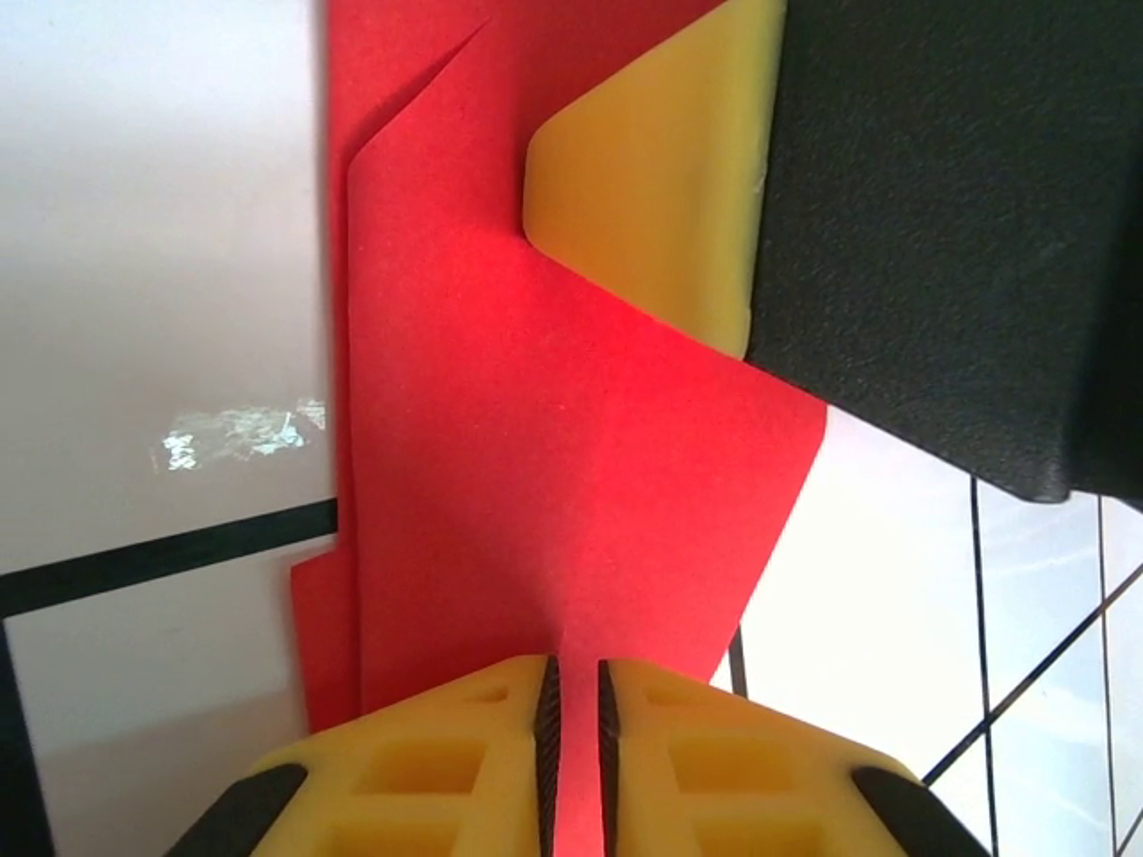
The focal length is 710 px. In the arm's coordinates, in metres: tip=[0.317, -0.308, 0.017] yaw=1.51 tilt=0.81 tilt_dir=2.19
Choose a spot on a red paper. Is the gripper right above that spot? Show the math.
Red paper: at (574, 477)
Spot straight below the gripper: (545, 675)
Offset right in the picture ≈ 0.003 m
Offset up in the picture ≈ 0.027 m
Picture right, in the arm's axes = (cos(yaw), sin(yaw)) = (cos(1.51), sin(1.51)) = (0.061, 0.998)
Picture up, in the arm's axes = (-sin(yaw), cos(yaw)) = (-0.998, 0.061)
Move = offset right × picture right + offset up × picture up = 0.003 × (0.061, 0.998) + 0.027 × (-0.998, 0.061) = (-0.027, 0.005) m
Goal = tip + move = (0.317, -0.308) + (-0.027, 0.005) = (0.290, -0.303) m
Length of the move = √((-0.027)² + 0.005²) = 0.027 m
Lined up (within 0.02 m)? 0.027 ≥ 0.02, so no
